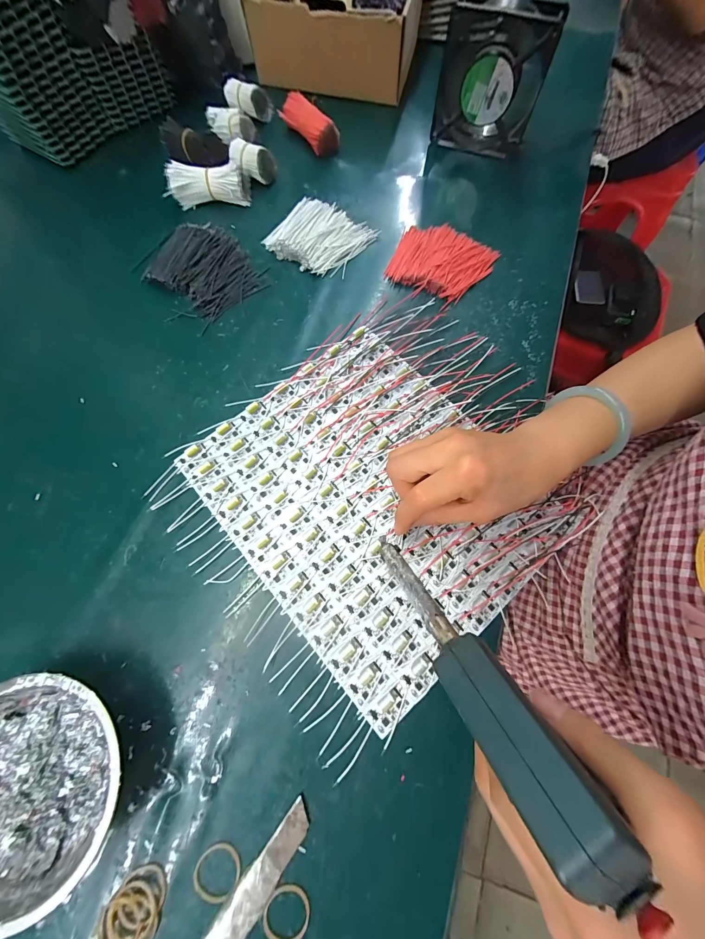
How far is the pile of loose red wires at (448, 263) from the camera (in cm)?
38.4
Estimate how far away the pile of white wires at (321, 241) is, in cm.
39.9
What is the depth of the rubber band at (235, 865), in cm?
22.0
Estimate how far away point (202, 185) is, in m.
0.386
